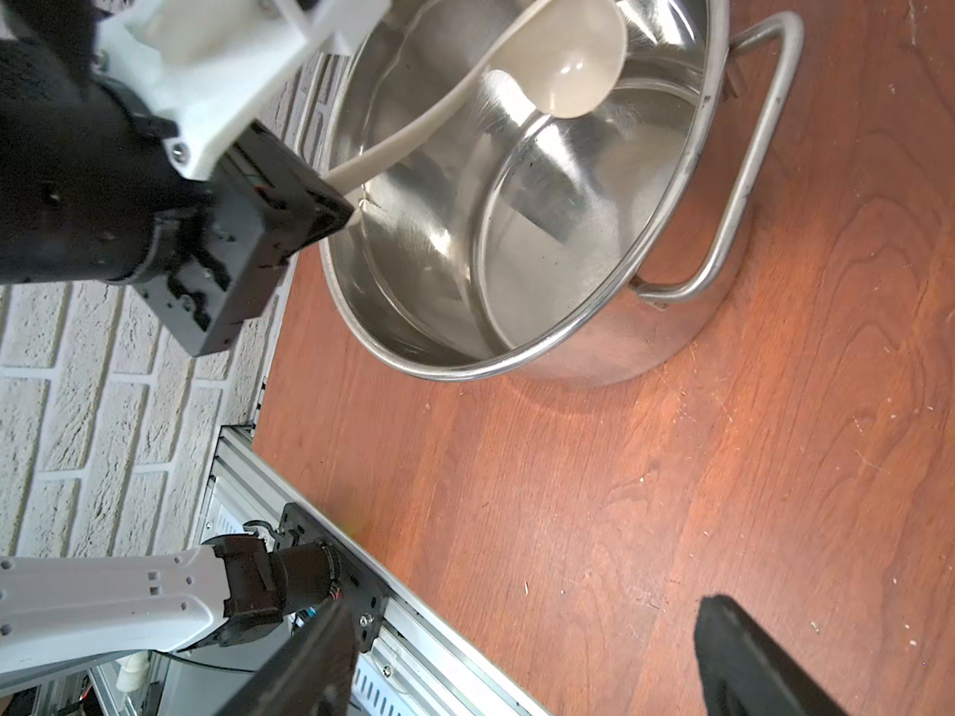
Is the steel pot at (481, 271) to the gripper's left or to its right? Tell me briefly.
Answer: Left, as far as I can tell.
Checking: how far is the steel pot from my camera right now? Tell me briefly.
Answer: 43.4 centimetres.
